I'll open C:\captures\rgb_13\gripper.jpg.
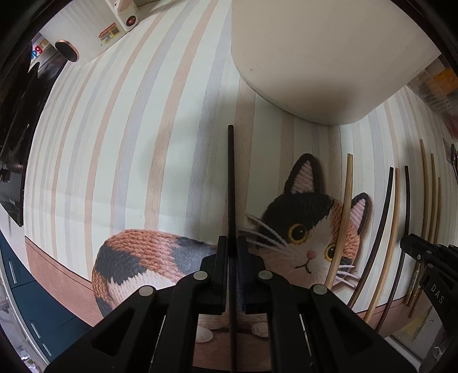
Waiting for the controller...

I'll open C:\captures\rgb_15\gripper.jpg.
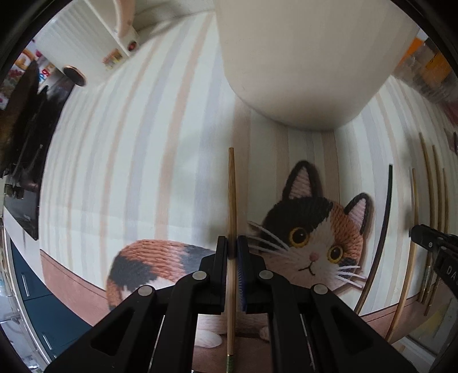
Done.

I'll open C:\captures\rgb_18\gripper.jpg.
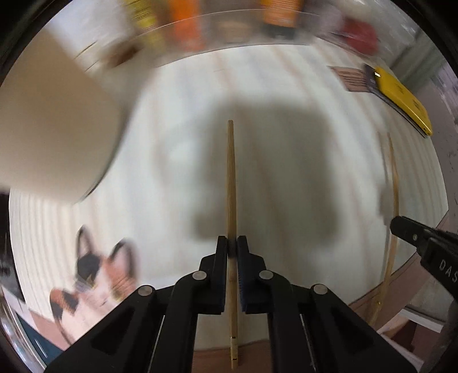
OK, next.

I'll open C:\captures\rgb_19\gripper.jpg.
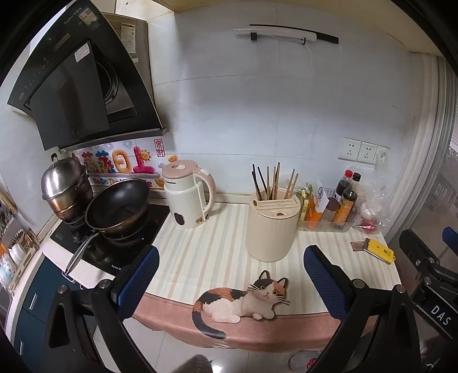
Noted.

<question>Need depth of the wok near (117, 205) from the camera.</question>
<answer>About 67.7 cm</answer>
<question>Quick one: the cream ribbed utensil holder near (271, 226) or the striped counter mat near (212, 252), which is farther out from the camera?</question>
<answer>The striped counter mat</answer>
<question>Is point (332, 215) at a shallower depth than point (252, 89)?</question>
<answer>No</answer>
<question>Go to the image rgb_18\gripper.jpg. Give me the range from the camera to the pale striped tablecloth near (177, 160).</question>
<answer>About 14.4 cm</answer>
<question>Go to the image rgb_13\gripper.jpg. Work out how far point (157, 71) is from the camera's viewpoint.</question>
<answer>About 13.5 cm</answer>
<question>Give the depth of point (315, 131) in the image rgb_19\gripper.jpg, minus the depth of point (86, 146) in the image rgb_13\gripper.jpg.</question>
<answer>39.8 cm</answer>
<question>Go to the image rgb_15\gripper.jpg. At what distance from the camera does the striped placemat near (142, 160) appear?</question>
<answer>About 15.3 cm</answer>
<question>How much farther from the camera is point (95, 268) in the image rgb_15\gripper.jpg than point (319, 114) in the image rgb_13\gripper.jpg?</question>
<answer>3.5 cm</answer>
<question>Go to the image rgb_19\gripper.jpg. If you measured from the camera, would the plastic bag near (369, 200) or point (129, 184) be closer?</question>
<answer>The plastic bag near (369, 200)</answer>
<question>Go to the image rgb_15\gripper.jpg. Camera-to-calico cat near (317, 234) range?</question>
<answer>About 12.5 cm</answer>
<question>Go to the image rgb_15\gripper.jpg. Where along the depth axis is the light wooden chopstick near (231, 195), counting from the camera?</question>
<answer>About 13.2 cm</answer>
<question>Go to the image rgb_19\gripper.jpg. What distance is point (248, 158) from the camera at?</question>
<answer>About 65.0 cm</answer>
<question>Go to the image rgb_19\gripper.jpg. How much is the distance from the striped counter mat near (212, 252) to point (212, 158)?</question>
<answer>About 35.8 cm</answer>
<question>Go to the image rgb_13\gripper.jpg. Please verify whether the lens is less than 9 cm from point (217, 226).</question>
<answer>No</answer>
